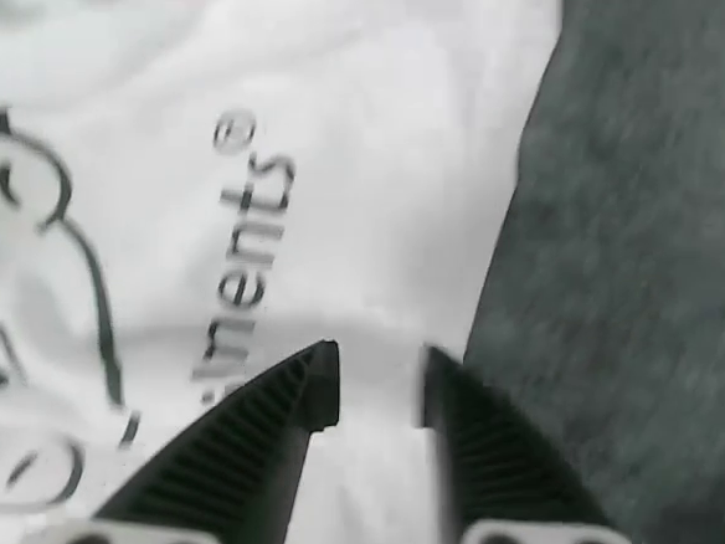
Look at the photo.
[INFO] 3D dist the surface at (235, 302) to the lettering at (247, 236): 2.1 centimeters
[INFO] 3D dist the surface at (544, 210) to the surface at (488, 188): 2.0 centimeters
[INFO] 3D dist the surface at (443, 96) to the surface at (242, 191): 6.9 centimeters
